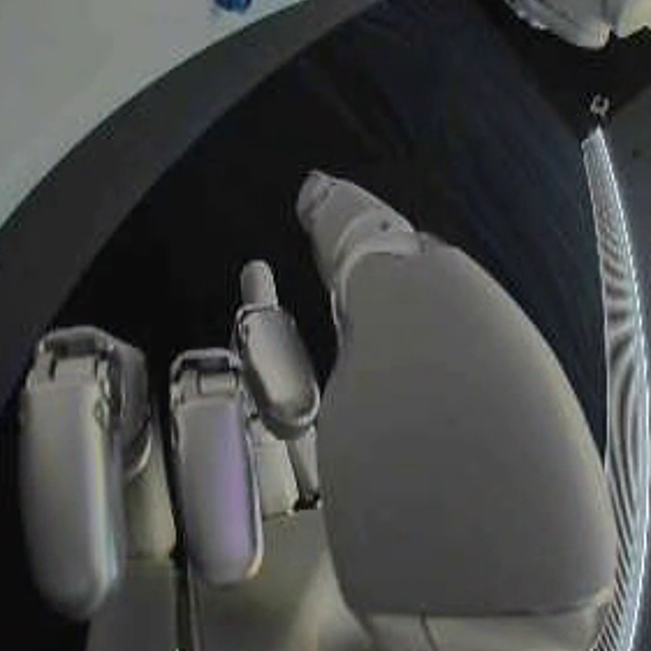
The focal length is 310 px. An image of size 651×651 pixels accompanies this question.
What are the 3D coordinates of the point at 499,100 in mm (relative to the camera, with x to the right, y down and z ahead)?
(935, -988, 1380)

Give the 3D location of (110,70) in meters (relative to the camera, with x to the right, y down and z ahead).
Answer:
(-0.125, -0.115, 0.133)

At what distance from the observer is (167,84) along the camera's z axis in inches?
7.92

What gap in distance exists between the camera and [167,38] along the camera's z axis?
6.23 inches

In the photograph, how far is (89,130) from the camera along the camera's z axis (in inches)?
5.68

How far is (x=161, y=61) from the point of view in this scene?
6.57 inches

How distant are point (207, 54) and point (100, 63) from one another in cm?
12.2

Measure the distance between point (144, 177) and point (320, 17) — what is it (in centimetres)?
31.3

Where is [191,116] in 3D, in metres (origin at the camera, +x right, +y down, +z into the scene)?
(-0.130, -0.159, 0.261)

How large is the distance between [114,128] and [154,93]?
38 millimetres

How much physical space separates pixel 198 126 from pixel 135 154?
0.088 meters

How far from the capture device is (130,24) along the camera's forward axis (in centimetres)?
12.5

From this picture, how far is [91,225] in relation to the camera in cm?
20.8

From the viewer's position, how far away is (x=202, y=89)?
249 mm

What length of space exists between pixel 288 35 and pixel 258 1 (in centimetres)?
13.5

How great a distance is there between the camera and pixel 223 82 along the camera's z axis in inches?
10.80

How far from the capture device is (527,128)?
1425 mm
